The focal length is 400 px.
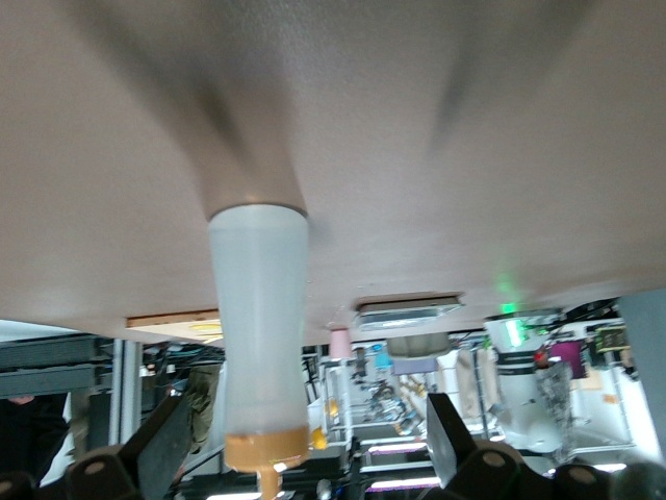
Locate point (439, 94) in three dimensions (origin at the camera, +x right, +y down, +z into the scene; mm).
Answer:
(44, -66, 168)

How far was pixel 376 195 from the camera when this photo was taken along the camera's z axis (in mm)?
266

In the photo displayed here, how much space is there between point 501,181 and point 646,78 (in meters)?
0.098

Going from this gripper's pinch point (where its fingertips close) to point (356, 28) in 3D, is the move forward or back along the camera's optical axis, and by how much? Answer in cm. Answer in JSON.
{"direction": "back", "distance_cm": 3.3}

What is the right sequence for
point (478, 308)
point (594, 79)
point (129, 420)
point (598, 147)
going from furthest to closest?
point (478, 308)
point (129, 420)
point (598, 147)
point (594, 79)

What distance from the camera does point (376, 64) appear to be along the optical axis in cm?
14.8

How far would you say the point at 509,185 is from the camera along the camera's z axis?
10.63 inches

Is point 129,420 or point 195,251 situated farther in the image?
point 129,420

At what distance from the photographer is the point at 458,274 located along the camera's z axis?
0.560 metres

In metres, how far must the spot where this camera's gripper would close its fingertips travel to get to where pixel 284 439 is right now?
0.092

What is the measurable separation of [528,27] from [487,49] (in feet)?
0.046

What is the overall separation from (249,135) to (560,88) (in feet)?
0.452

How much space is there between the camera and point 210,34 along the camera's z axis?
5.05 inches

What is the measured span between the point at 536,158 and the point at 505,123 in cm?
5.3

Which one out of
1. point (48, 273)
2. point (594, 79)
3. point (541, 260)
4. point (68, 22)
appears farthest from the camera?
point (541, 260)

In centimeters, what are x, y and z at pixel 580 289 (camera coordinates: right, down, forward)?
(53.9, 8.2, 88.0)

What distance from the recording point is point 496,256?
477 mm

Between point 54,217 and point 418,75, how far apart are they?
9.30 inches

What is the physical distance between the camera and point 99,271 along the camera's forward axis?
1.260 feet

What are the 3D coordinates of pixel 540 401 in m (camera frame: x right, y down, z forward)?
(0.617, 0.450, 1.201)

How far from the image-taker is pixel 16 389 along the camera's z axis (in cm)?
88.0

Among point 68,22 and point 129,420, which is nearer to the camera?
point 68,22

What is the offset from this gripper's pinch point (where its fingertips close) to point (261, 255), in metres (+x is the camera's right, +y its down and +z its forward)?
(-0.037, -0.057, 0.097)

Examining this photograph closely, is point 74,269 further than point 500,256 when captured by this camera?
No

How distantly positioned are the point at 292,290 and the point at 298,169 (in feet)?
0.282

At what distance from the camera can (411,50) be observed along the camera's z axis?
0.142m

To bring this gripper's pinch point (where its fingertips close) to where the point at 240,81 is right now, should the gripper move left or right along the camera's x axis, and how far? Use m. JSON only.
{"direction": "left", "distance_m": 0.025}
